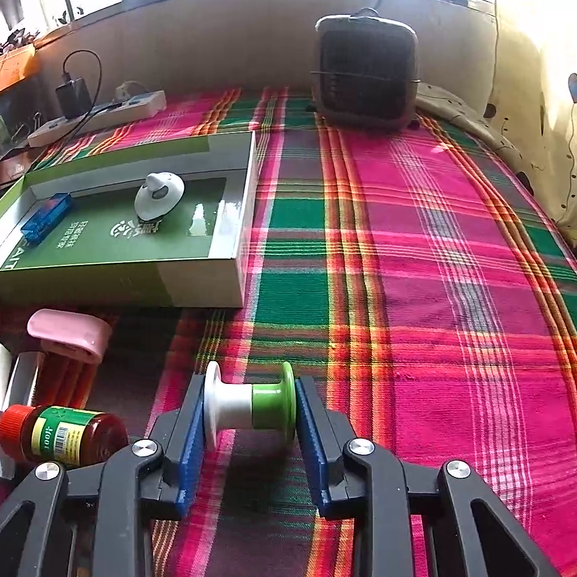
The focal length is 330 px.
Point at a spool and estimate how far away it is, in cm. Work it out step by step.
Position in the image: (231, 406)
Endpoints: (203, 404), (295, 404)
Size in the image = 295 - 203 = 92 px
True size: about 3.0 cm
Depth = focal length * true size / size in the image = 330 * 3.0 / 92 = 10.8 cm
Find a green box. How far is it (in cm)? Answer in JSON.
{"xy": [219, 170], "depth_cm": 25.6}
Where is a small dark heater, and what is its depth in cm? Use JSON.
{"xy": [367, 55], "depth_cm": 24.7}
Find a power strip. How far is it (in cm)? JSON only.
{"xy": [145, 106], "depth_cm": 39.5}
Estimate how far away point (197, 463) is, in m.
0.09
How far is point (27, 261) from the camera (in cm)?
21.6
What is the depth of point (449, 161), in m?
0.26
